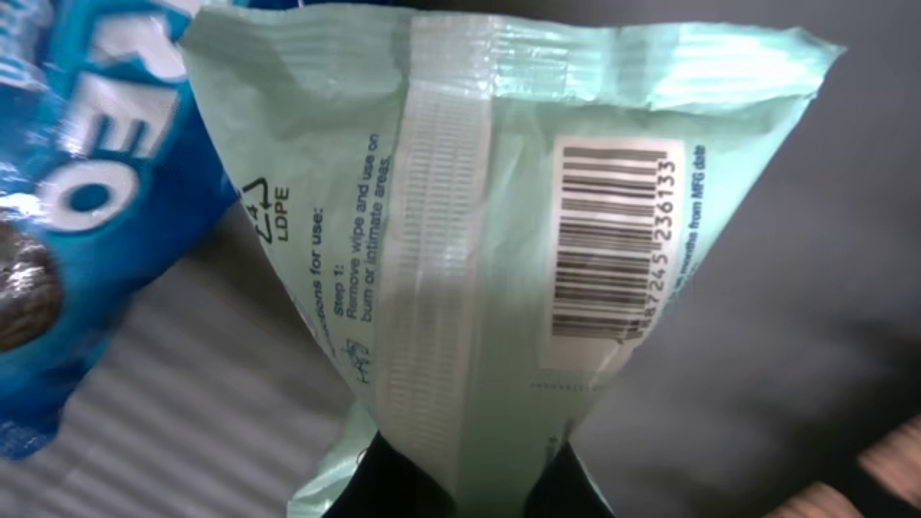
The distance separating the green packet at <494, 166> and the barcode at <619, 179> is roughly 2 cm.
The overall length of the barcode works out to 3 cm.
